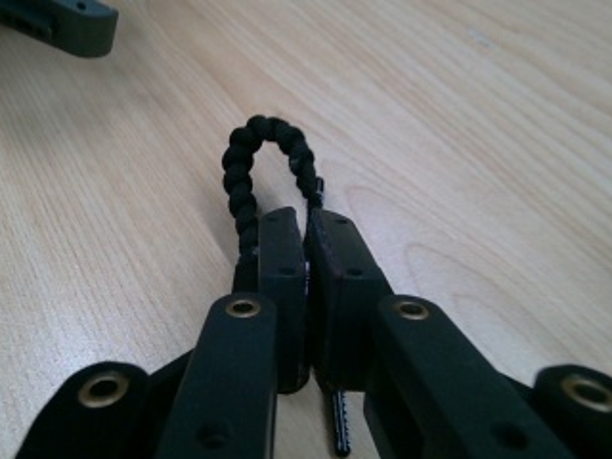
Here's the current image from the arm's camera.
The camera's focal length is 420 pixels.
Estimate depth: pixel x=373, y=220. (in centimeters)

14.4 centimeters

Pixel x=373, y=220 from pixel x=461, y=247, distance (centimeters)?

2.9 centimeters

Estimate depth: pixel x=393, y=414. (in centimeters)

6.6 centimeters

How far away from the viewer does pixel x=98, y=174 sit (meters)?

0.149 meters

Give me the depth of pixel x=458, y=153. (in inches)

6.4 inches

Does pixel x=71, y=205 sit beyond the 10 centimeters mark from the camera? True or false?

true

